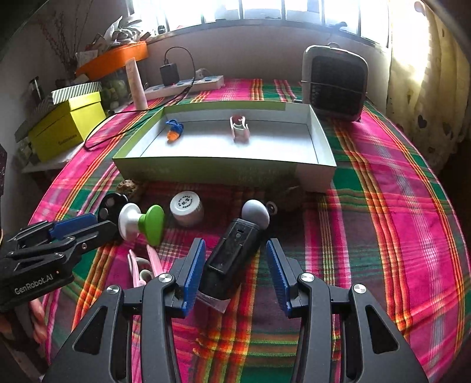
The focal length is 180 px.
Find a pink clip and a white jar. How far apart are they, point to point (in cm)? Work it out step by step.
Pink clip: pixel (240, 129), depth ≈ 22.8 cm
White jar: pixel (186, 206), depth ≈ 14.7 cm
Gap in the image plane ≈ 10.8 cm
Depth gap = 22.8 - 14.7 = 8.1 cm
Total distance = √(gap in the image plane² + depth gap²) = √(10.8² + 8.1²) = 13.5 cm
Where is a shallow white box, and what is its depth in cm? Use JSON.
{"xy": [205, 171], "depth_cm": 17.1}
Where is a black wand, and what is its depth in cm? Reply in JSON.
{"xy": [232, 256], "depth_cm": 11.3}
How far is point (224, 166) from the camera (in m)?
0.161
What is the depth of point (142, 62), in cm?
48.3
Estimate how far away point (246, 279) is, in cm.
12.2
